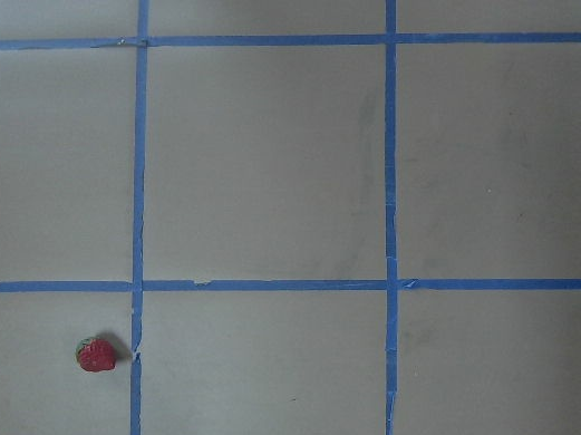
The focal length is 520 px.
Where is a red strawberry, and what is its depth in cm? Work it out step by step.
Location: (95, 351)
Edge pixels: (95, 338), (95, 371)
Apparent span = 371 - 338 = 33 px
Physical span ≈ 3.0 cm
Depth = focal length × physical span / apparent span = 520 × 3.0 / 33 = 47.3 cm
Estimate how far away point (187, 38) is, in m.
0.502
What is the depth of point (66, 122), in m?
0.501
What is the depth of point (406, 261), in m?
0.494
